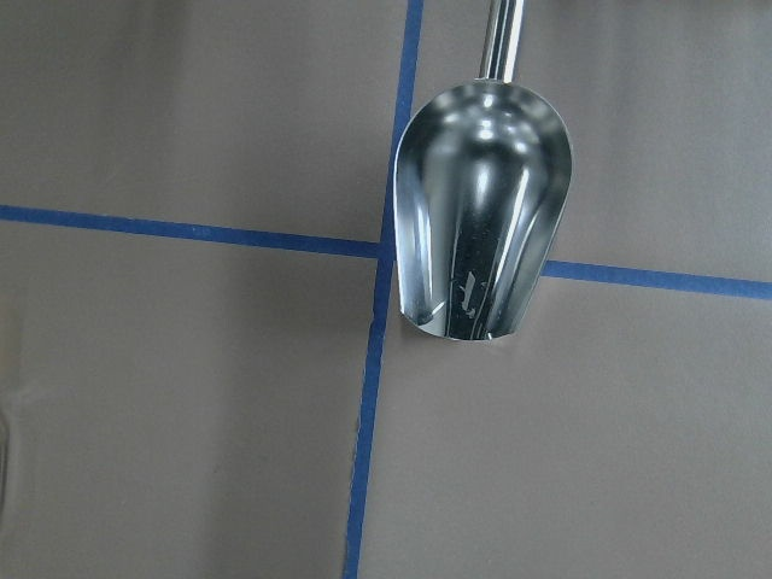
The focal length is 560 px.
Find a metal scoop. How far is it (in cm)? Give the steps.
Pixel: (479, 229)
Edges: (393, 170), (571, 170)
Size in pixels = 571 - 393 = 178 px
Real size ≈ 9.7 cm
Distance from the camera = focal length × real size / size in pixels = 560 × 9.7 / 178 = 30.5 cm
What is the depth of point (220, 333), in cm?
35.9
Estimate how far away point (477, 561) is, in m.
0.34
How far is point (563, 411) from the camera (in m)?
0.34
